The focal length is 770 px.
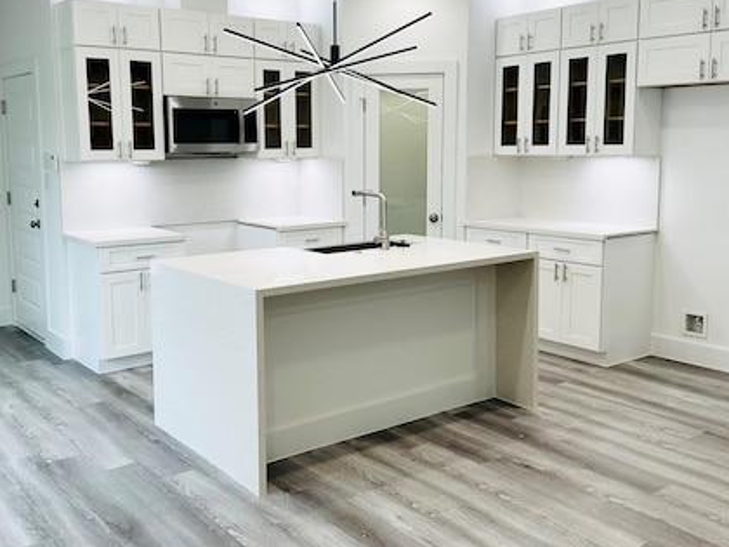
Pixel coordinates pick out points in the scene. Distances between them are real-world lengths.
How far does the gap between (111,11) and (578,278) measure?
359 centimetres

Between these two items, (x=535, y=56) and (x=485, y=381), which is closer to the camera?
(x=485, y=381)

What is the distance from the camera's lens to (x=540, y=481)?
138 inches

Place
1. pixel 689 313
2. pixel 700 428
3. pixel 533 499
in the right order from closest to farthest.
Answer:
1. pixel 533 499
2. pixel 700 428
3. pixel 689 313

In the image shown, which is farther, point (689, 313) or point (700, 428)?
point (689, 313)

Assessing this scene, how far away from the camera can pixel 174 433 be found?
3953 mm

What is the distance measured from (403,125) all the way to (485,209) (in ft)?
2.99

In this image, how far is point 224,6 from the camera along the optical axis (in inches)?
217

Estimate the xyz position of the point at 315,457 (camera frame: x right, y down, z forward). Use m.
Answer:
(-0.24, 0.88, 3.74)

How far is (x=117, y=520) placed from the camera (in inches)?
123

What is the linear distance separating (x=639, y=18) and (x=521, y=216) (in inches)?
70.9

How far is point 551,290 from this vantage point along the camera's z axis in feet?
17.7

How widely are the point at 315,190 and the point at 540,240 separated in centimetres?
193

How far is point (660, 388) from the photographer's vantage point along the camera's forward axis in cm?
481

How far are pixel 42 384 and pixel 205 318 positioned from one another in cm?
188

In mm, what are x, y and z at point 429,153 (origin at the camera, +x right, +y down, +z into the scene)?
(497, -922, 5860)

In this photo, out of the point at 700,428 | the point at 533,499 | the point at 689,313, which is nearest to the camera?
the point at 533,499

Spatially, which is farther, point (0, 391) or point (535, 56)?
point (535, 56)

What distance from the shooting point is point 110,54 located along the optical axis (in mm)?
4978

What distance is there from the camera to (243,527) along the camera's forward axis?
3068 millimetres

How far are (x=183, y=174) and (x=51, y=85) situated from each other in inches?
45.1

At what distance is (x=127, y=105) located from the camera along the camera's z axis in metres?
5.09

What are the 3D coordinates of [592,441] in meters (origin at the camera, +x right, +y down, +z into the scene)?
(1.15, 0.84, 3.97)
